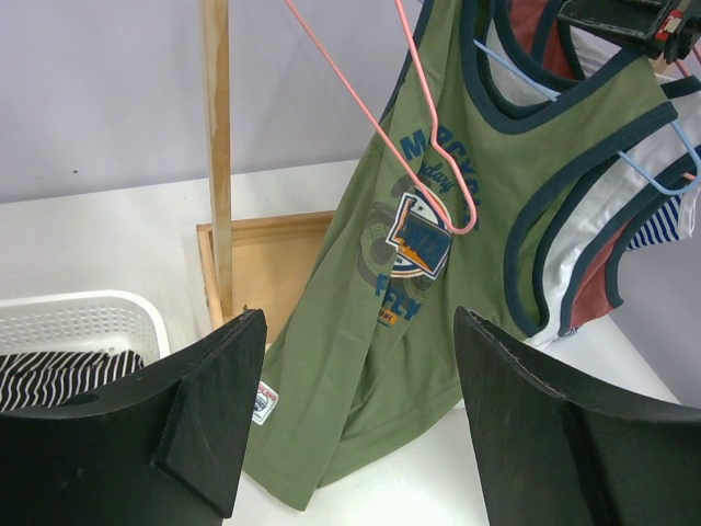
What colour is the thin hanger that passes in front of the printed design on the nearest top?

The hanger is pink.

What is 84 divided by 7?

84 divided by 7 is 12.

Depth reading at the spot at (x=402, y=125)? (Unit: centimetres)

Approx. 49.2 cm.

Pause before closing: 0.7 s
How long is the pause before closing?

0.7 s

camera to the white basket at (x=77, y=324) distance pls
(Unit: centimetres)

Approx. 53.8 cm.

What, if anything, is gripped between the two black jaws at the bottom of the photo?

The jaws are apart and do not appear to be gripping anything.

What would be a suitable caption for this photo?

Sleeveless tops hang above a white surface, with a basket and a wooden tray nearby.

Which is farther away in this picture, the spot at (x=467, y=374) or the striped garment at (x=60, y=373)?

The striped garment at (x=60, y=373).

